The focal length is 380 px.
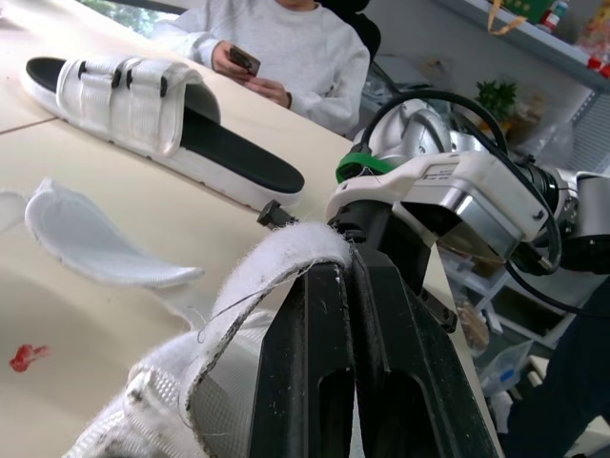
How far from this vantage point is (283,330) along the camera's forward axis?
0.217 feet

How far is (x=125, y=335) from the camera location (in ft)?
0.608

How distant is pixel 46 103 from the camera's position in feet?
1.029

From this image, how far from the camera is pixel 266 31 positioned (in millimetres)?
1051

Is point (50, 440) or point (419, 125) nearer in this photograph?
point (50, 440)

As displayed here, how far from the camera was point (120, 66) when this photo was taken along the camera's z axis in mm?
303

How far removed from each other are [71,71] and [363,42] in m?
1.043

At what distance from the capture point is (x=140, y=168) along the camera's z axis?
12.28 inches

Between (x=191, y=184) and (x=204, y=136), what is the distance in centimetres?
5.1

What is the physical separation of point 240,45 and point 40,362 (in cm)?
106.1

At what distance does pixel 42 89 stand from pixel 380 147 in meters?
0.287

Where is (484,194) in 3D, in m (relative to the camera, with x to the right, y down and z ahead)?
(0.068, -0.013, 0.143)

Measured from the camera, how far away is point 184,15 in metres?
1.042

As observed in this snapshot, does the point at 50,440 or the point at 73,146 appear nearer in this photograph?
the point at 50,440

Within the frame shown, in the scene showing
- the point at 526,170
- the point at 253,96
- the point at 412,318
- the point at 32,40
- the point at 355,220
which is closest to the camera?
the point at 412,318

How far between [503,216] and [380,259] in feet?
0.298

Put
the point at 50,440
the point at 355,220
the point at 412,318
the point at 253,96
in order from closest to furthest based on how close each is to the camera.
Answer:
the point at 412,318 < the point at 50,440 < the point at 355,220 < the point at 253,96

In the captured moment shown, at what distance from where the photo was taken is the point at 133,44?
1.843ft

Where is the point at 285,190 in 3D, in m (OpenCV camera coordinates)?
(-0.019, -0.034, 0.338)

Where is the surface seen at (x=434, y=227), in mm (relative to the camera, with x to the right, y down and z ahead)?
(60, 0, 178)

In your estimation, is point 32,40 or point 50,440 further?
point 32,40

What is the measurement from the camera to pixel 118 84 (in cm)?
30.4
